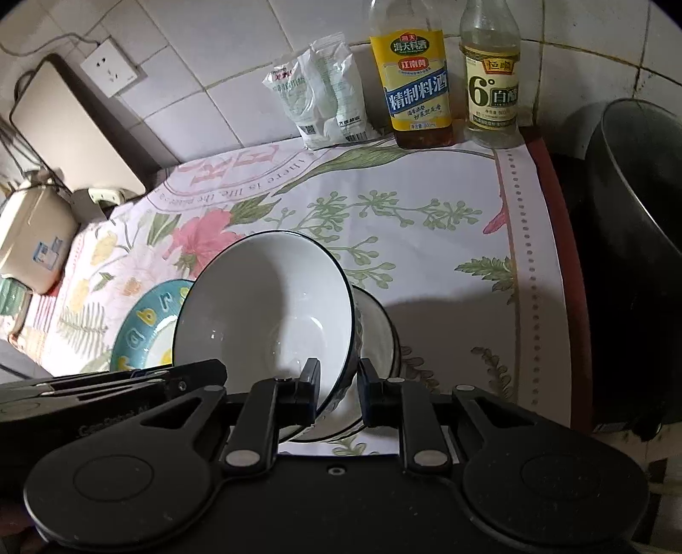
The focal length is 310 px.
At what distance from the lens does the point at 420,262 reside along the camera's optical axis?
30.4cm

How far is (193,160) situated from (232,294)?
17.99 inches

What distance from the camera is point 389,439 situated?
0.250 meters

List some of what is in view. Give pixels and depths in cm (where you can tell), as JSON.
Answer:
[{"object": "large white bowl", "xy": [272, 315], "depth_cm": 19.9}, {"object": "white packet", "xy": [323, 98], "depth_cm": 33.4}, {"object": "yellow-labelled bottle", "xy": [414, 81], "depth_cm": 27.1}, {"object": "smaller white bowl", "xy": [380, 341]}]

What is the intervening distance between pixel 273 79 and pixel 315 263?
29.6 cm

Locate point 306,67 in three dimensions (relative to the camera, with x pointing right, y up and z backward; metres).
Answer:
(-0.034, 0.269, -0.304)

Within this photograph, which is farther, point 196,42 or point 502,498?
point 196,42

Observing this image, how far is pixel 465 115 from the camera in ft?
1.060

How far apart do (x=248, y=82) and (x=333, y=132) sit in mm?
146

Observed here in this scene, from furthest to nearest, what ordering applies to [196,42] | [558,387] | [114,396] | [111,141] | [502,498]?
[111,141]
[196,42]
[558,387]
[114,396]
[502,498]

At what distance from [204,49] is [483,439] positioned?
475 millimetres

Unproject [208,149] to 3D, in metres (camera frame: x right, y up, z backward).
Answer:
(-0.223, 0.259, -0.486)

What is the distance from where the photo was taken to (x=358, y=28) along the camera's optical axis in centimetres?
26.5

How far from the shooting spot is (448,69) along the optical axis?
27.3 centimetres

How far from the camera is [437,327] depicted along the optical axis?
0.903 feet

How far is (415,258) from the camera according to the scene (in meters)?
0.307

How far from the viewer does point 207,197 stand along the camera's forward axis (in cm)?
44.8

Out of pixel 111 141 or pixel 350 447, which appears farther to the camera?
pixel 111 141
